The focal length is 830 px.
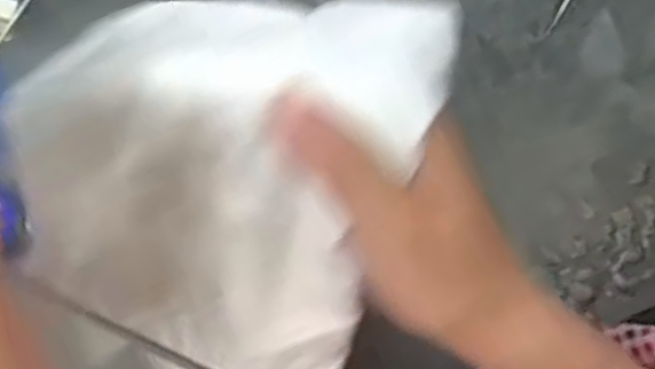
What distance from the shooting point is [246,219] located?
287 millimetres

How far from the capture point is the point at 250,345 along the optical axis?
31.0 cm

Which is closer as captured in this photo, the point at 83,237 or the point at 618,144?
the point at 83,237

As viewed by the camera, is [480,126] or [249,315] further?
[480,126]

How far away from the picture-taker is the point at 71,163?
28.2 cm

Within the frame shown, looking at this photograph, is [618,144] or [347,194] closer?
[347,194]

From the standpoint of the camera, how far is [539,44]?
475 millimetres

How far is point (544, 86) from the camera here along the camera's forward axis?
47.2cm

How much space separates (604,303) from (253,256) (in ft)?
0.786

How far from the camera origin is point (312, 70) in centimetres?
25.1

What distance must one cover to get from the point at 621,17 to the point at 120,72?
1.051 ft

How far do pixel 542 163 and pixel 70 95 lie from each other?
28.3cm

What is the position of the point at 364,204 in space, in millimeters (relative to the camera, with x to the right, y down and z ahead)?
(11, 6, 260)

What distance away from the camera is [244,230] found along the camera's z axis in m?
0.290

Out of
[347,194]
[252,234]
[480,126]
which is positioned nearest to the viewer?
[347,194]

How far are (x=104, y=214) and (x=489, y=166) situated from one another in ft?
0.772

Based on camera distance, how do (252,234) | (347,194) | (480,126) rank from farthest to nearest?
(480,126) > (252,234) > (347,194)

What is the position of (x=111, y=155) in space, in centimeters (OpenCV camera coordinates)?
(-7.4, -1.0, 27.6)

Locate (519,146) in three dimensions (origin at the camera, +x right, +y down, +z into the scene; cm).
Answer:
(10.4, -2.2, 46.3)

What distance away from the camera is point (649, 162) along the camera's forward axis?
0.472m

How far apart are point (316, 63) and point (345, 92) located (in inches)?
0.49

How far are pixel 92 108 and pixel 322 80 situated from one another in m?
0.079

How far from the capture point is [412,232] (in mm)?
258
